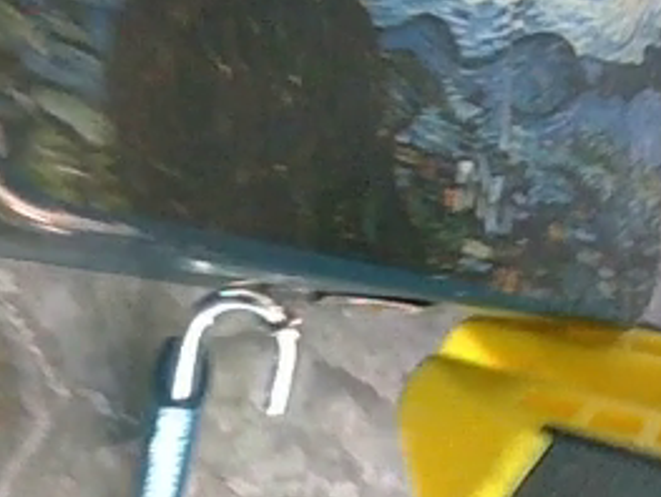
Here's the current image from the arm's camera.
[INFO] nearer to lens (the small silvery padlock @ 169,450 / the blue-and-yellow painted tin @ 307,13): the blue-and-yellow painted tin
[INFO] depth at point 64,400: 0.184 metres
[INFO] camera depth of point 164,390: 0.201 metres
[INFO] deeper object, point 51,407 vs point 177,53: point 51,407
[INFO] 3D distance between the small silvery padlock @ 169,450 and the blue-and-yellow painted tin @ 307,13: 0.111 metres
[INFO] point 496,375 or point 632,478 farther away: point 496,375
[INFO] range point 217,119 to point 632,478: 0.094 metres
